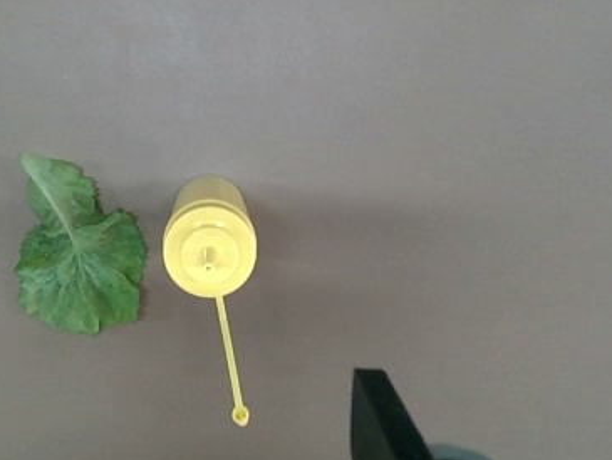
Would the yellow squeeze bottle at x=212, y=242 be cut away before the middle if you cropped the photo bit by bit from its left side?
yes

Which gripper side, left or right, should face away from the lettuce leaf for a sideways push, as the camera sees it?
right

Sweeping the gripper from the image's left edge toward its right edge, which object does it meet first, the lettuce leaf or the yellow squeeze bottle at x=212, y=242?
the lettuce leaf

